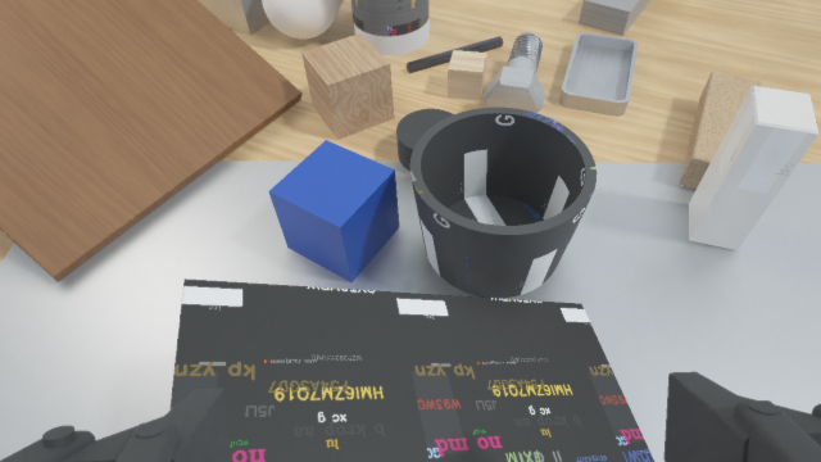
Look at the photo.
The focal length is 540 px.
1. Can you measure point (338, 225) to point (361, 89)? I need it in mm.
117
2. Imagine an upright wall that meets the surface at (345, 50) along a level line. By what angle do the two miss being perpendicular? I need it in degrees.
0
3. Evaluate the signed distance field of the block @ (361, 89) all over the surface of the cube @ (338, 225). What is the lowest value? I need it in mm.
51
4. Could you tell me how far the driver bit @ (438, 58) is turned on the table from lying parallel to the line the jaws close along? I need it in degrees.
22
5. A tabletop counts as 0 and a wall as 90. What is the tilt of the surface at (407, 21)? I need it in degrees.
90
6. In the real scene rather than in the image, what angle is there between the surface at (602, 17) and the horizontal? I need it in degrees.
90
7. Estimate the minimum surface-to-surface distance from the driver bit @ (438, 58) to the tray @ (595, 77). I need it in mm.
49
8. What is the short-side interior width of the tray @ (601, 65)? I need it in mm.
36
